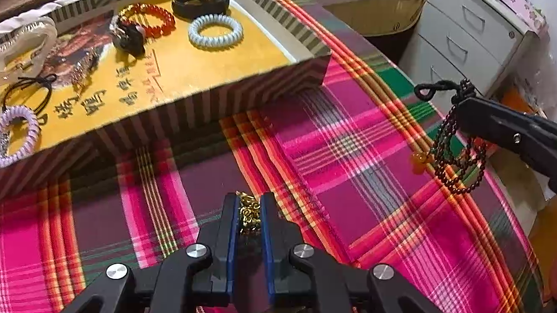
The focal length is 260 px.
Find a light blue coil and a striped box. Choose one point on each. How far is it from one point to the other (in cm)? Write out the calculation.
Light blue coil: at (215, 30), depth: about 24.7 cm
Striped box: at (212, 99), depth: about 15.7 cm
Difference across the image: about 8.5 cm
Depth difference = 24.7 - 15.7 = 9.0 cm
Straight-line distance = sqrt(difference across the image^2 + depth difference^2) = sqrt(8.5^2 + 9.0^2) = 12.4 cm
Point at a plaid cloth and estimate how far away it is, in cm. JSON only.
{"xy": [339, 157], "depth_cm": 16.8}
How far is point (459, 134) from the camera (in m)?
0.191
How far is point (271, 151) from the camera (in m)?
0.167
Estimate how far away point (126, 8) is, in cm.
27.6
